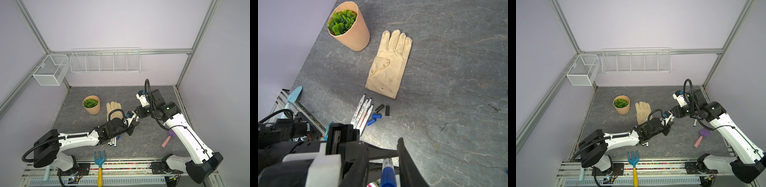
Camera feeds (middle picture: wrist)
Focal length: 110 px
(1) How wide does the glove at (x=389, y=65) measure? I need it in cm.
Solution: Around 13.0cm
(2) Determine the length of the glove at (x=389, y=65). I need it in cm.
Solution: Around 24.6cm
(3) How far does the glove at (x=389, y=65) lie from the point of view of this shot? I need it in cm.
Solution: Around 40.8cm
